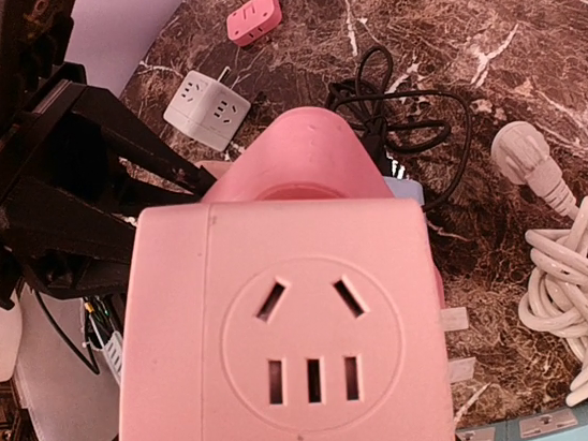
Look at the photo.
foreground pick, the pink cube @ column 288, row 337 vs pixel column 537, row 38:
the pink cube @ column 288, row 337
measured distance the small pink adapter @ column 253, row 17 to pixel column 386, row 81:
0.184 m
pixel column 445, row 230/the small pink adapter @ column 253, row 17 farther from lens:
the small pink adapter @ column 253, row 17
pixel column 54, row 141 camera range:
0.117 m
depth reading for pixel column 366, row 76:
0.292 m
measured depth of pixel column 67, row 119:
0.122 m
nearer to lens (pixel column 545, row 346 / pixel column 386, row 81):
pixel column 545, row 346
